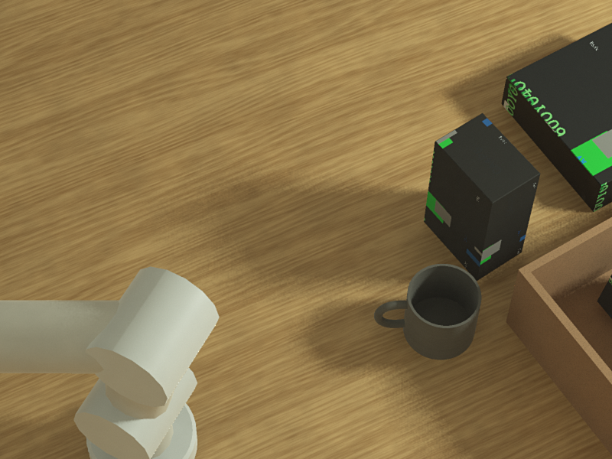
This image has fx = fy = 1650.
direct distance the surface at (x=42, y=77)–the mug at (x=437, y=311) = 0.6 m
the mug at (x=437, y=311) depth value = 1.9 m
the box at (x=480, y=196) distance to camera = 1.8 m
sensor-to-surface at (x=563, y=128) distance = 2.0 m
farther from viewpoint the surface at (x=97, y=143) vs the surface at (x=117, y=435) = The surface at (x=97, y=143)
